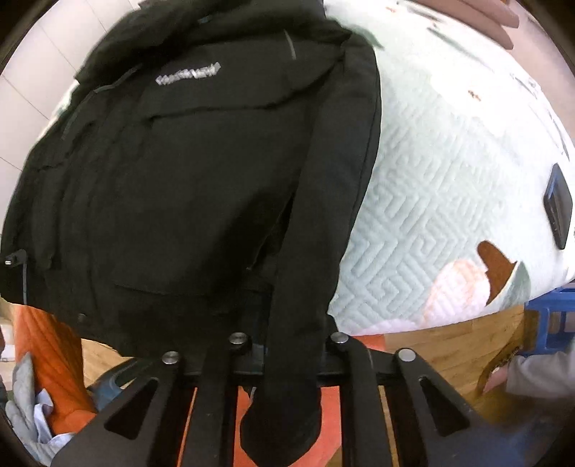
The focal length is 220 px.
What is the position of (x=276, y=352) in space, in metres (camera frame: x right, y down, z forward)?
(-0.004, 0.043, 0.076)

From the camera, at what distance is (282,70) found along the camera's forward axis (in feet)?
0.597

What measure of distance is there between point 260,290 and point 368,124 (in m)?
0.129

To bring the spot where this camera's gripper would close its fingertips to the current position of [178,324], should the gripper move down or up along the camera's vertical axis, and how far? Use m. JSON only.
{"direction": "down", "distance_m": 0.029}

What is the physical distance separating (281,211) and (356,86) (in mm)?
107

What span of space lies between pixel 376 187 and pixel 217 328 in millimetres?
166

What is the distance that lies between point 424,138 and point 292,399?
24.4cm

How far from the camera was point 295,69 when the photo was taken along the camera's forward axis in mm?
179

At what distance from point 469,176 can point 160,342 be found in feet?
1.079

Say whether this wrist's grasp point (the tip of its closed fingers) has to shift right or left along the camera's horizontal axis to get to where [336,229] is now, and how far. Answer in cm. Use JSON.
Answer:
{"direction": "right", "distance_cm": 2.1}

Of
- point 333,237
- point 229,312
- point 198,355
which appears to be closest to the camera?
point 198,355

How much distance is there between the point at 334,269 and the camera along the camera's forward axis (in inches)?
3.72

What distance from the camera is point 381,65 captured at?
0.213 meters

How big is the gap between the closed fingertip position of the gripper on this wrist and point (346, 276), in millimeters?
53

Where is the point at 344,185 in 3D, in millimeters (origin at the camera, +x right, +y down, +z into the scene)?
(29, -26, 106)

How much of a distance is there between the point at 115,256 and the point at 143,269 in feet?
0.139

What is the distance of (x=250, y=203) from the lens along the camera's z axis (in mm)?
156

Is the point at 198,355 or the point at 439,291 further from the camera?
the point at 439,291

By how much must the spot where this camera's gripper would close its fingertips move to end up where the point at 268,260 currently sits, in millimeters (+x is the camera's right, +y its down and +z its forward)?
(-13, -21, 23)

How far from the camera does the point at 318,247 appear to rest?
0.313 feet

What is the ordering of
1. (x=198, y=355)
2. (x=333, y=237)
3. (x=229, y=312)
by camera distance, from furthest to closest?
(x=229, y=312) > (x=333, y=237) > (x=198, y=355)

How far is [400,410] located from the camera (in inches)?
1.95

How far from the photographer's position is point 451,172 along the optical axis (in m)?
0.171

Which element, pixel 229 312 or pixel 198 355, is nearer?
pixel 198 355

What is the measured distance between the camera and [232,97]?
18.2 centimetres

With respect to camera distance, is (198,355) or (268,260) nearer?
(198,355)

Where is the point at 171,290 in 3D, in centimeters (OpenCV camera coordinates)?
(-8.9, 4.0, 15.4)
